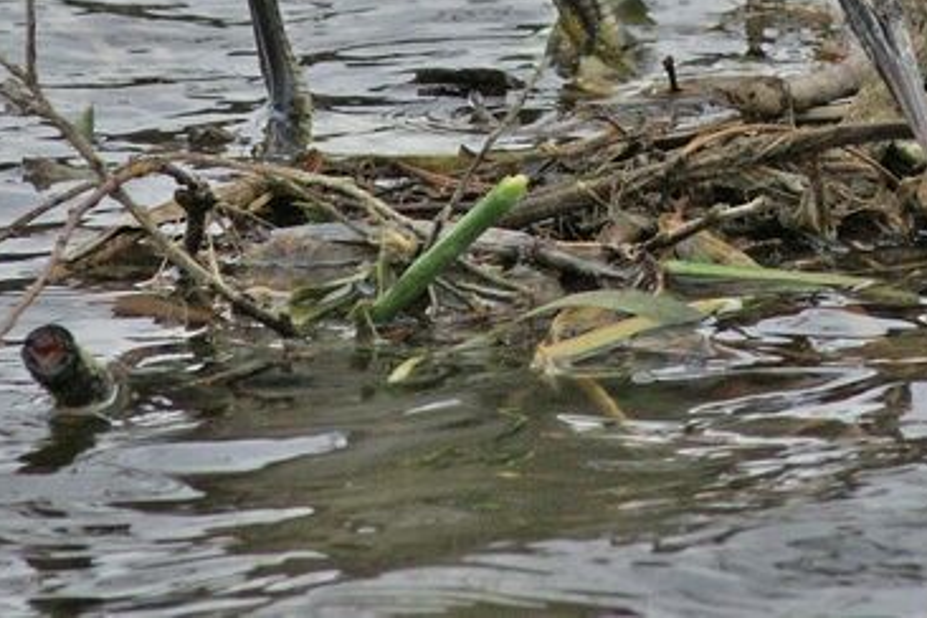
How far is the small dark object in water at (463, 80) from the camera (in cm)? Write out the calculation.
Opposite edges: (413, 81), (512, 81)
Actual size ≈ 18.5 cm
Apparent size = 512 - 413 = 99 px
Focal length ≈ 7930 px
Distance from the camera = focal length × actual size / apparent size = 7930 × 18.5 / 99 = 1481.9 cm
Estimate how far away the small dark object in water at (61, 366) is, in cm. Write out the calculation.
Opposite edges: (30, 331), (102, 405)
Actual size ≈ 14.6 cm
Apparent size = √((102 - 30)² + (405 - 331)²) = 103 px
Distance from the camera = focal length × actual size / apparent size = 7930 × 14.6 / 103 = 1124.1 cm
